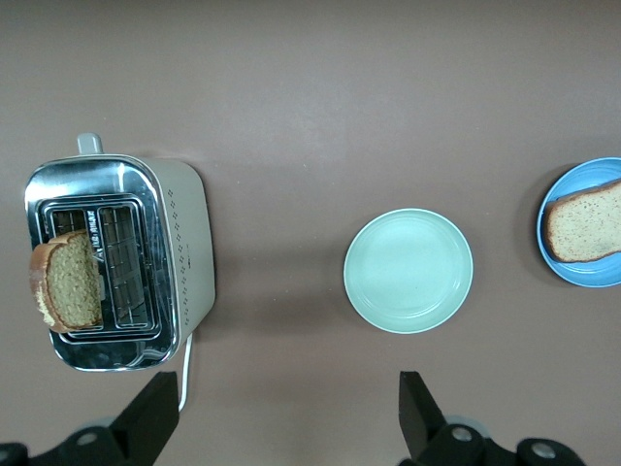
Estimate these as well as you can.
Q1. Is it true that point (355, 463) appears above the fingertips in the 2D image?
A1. No.

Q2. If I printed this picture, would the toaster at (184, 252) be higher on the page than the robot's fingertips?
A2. Yes.

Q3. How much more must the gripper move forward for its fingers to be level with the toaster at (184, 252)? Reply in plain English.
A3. Counting only the direction the gripper points, the toaster at (184, 252) is ahead of the jaw tips by 30.2 cm.

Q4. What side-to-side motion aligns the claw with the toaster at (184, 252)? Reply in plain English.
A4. Relative to the jaws, the side-to-side position of the toaster at (184, 252) is 14.9 cm left.

